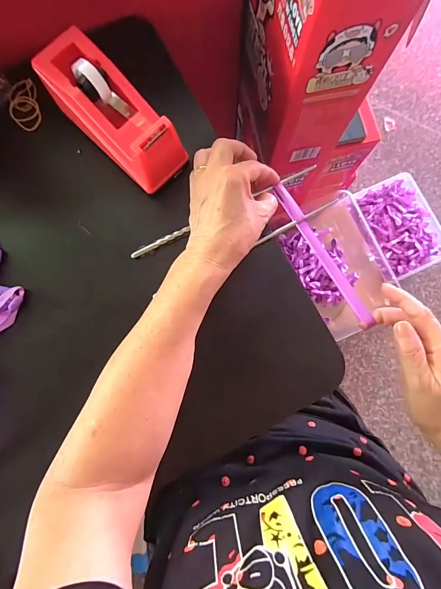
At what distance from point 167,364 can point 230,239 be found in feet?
0.399

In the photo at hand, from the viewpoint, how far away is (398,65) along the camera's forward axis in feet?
4.261

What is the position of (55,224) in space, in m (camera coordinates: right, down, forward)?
(-0.201, -0.085, 0.382)

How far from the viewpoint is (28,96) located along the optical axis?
0.369 m

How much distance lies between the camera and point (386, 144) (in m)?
1.226

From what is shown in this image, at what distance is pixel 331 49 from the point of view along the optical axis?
12.08 inches

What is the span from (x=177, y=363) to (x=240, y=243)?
0.120 metres

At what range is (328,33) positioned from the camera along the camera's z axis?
0.955 ft

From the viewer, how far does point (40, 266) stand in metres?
0.365

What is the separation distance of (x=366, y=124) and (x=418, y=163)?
86.1 cm

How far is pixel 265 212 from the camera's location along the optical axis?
1.003 feet

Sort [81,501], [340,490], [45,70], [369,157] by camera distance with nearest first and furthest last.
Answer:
[81,501]
[340,490]
[45,70]
[369,157]

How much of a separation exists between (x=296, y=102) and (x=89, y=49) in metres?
0.229

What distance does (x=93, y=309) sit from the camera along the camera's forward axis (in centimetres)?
39.6

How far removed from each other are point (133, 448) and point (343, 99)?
0.452m

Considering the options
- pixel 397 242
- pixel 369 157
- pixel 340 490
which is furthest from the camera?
pixel 369 157

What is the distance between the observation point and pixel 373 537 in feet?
0.719

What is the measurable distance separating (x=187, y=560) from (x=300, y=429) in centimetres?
22.3

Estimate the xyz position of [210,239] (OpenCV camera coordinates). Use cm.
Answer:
(-0.9, -5.0, 28.0)

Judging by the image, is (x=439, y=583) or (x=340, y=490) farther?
(x=340, y=490)

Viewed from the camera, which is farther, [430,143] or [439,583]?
[430,143]

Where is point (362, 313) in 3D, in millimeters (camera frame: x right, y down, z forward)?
(147, 20, 324)

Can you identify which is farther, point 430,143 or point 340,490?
point 430,143
